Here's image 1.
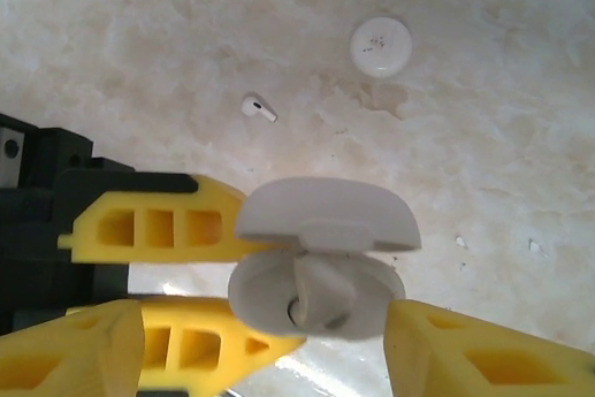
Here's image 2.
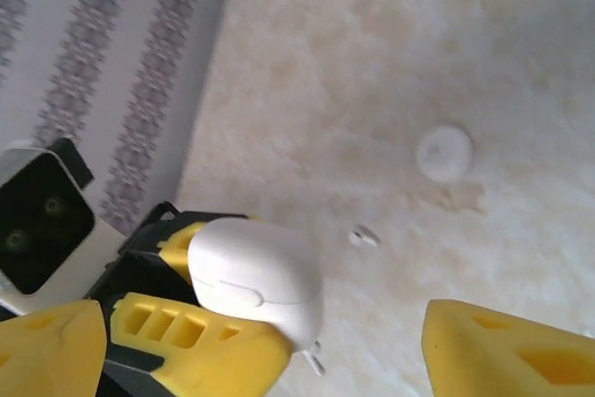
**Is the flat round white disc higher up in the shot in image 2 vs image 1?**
no

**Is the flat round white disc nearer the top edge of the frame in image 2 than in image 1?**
no

